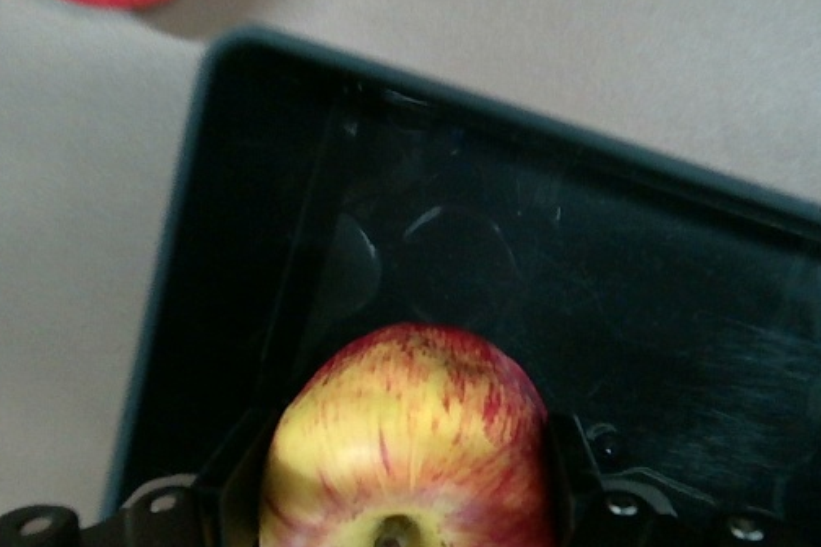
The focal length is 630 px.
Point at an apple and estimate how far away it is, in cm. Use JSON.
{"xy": [409, 474], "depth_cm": 12.2}
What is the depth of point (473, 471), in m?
0.123
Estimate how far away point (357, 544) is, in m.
0.126
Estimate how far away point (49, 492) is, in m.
0.294
